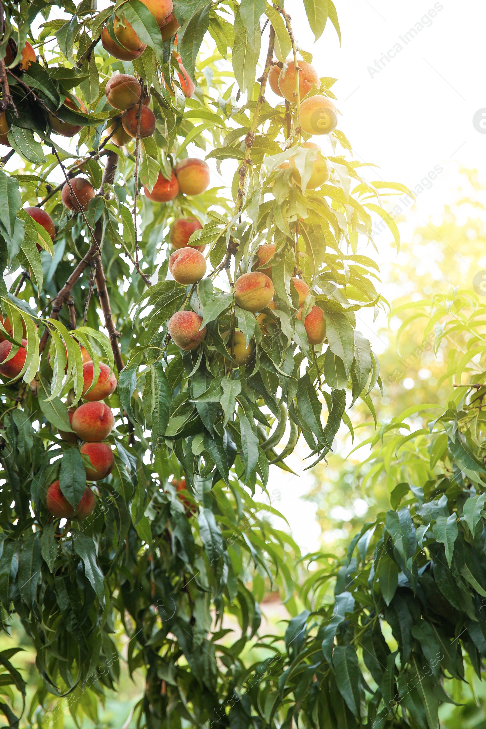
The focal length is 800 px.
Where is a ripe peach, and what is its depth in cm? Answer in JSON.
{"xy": [316, 170], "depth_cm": 114.2}
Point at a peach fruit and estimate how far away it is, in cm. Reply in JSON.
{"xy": [303, 79], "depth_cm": 124.2}
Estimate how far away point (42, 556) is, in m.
1.425
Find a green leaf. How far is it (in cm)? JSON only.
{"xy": [245, 54], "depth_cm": 114.0}
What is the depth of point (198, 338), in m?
1.147
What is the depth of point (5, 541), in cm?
153.1
